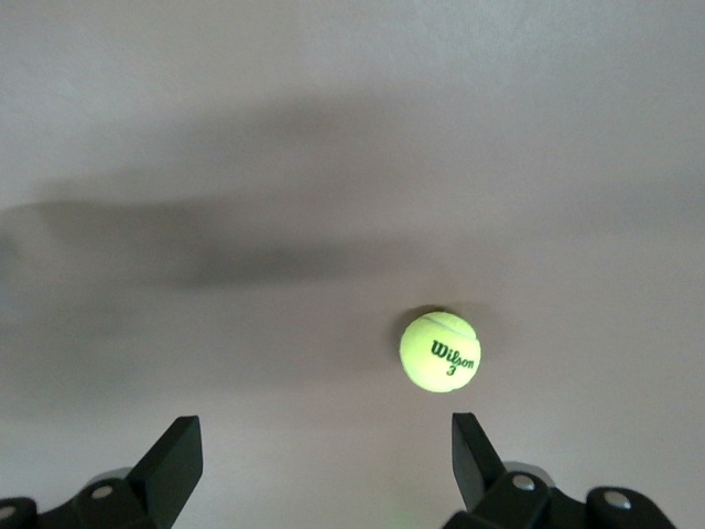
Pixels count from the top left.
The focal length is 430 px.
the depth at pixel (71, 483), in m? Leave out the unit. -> 0.547
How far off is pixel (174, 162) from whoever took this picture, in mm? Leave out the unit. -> 351
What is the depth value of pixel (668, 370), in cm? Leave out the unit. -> 39.9
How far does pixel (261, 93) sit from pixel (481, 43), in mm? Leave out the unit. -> 163
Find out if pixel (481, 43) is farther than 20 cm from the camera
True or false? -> True.
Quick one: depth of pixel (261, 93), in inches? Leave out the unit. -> 12.7
